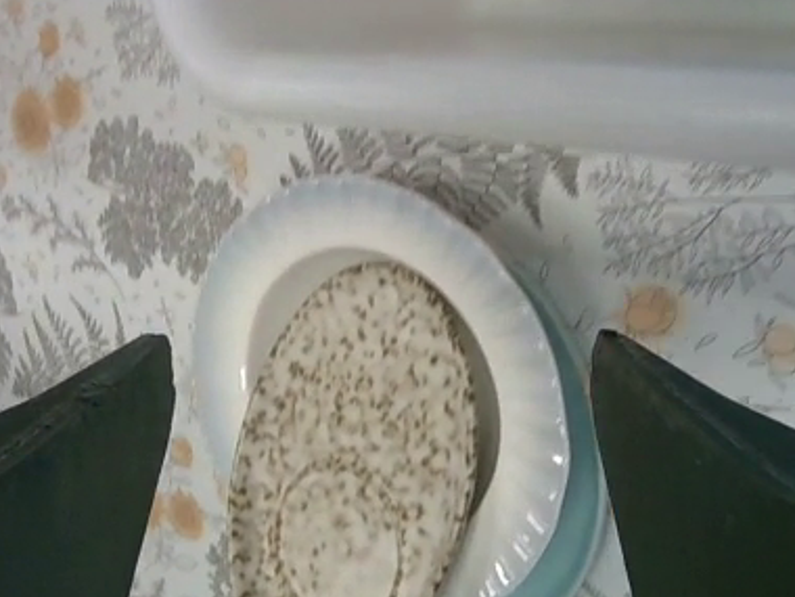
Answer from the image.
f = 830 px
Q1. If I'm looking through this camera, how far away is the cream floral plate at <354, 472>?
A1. 33.4 cm or so.

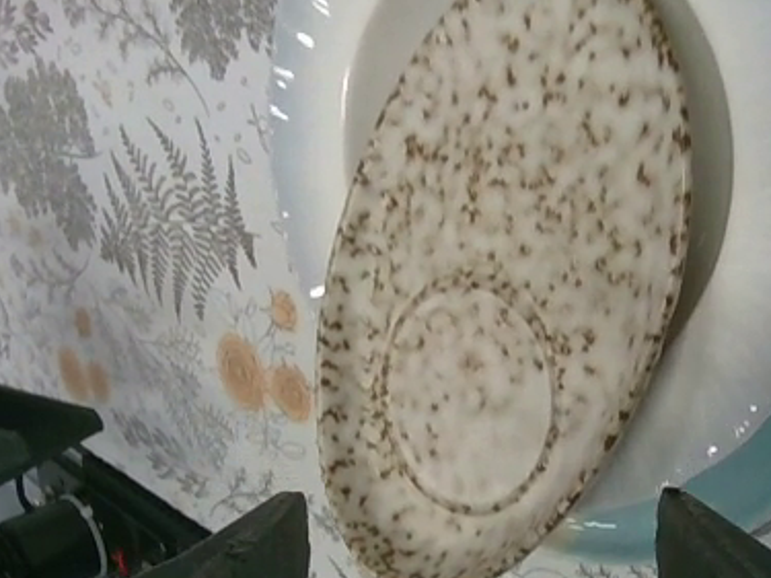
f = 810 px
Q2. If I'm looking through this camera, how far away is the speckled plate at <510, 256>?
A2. 21.7 cm or so.

